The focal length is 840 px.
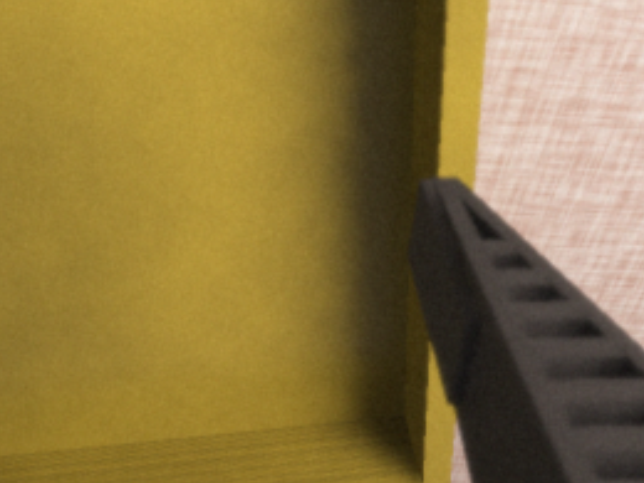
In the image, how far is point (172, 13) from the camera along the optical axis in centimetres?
16.2

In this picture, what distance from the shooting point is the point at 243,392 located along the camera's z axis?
24.2cm

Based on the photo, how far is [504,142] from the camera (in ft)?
0.652

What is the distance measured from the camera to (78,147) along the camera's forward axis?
0.591ft
